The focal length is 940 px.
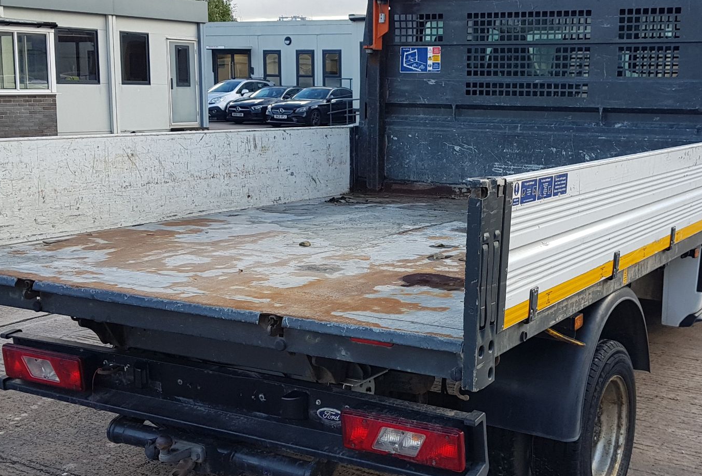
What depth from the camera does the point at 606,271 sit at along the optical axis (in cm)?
373

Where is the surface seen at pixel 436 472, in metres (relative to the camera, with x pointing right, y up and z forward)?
(0.29, -0.81, 3.24)

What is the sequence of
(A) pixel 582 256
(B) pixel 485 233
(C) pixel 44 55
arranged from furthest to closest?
(C) pixel 44 55 > (A) pixel 582 256 > (B) pixel 485 233

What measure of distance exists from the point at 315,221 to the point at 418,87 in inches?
68.6

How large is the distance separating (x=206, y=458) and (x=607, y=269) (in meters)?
1.76

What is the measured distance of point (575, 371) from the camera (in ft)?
11.6

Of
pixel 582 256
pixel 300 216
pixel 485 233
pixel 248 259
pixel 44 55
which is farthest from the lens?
pixel 44 55

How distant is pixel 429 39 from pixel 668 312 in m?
2.57

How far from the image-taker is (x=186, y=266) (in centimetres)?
418

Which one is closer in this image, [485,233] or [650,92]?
[485,233]

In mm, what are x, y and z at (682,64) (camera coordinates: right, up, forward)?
(2093, 1099, 5937)

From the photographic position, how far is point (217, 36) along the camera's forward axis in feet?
150

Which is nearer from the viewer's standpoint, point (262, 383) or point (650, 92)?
point (262, 383)

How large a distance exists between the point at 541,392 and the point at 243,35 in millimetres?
43049

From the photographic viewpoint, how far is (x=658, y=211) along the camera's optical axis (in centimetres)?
427

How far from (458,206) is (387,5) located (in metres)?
1.57

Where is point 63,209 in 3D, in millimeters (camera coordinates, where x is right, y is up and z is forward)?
(-1462, 143, 4784)

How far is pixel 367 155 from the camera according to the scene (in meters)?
7.18

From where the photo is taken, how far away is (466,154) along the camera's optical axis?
680 cm

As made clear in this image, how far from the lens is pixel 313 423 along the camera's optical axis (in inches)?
139

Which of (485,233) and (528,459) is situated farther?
(528,459)

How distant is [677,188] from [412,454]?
2.12m

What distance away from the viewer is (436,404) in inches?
147
